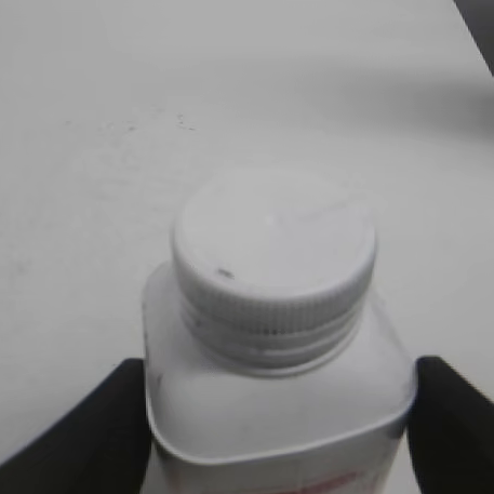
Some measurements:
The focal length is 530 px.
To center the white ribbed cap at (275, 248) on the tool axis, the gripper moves 0.1 inches left and 1.6 inches up.
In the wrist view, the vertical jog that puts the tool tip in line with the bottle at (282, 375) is 0.7 inches up.
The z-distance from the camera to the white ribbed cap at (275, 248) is 3.8 inches.
